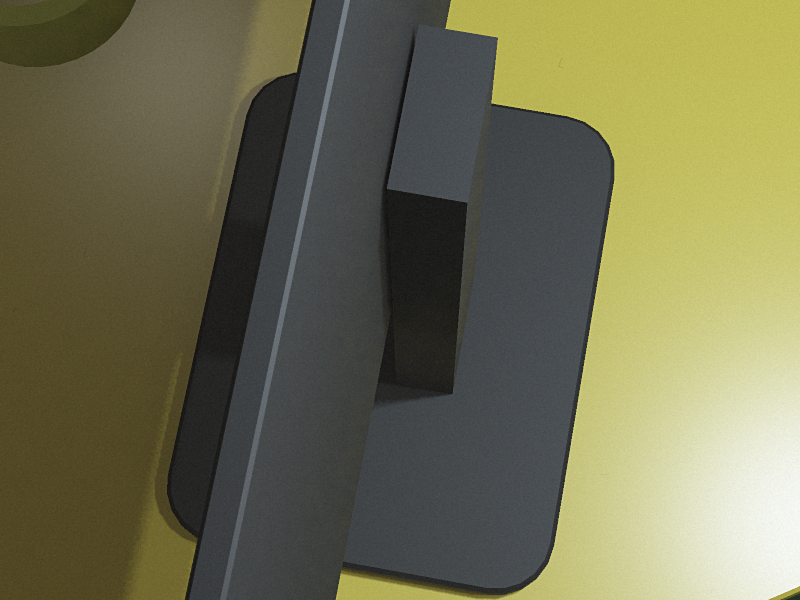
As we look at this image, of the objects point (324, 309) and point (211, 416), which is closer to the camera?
point (324, 309)

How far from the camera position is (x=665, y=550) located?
84.9 cm

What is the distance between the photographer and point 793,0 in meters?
0.92

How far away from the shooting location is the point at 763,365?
2.854 feet

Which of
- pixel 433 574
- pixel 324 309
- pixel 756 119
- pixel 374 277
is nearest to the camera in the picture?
pixel 324 309

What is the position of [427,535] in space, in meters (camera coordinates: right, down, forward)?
(0.012, 0.101, 0.841)

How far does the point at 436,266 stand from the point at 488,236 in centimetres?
20.9

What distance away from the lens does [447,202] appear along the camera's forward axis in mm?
600

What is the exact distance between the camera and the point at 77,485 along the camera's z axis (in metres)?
0.86

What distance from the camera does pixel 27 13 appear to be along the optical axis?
86.5 cm

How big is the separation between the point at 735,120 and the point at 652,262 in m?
0.08

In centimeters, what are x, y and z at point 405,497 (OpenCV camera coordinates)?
(0.2, 8.5, 84.6)

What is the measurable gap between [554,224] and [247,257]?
0.453ft

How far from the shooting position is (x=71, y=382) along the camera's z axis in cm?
87.1

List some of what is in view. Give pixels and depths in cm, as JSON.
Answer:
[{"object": "monitor", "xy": [332, 294], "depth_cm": 49.7}]

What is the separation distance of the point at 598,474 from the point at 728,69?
200 millimetres

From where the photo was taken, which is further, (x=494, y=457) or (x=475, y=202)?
(x=494, y=457)

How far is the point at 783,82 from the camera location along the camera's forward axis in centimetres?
90.5
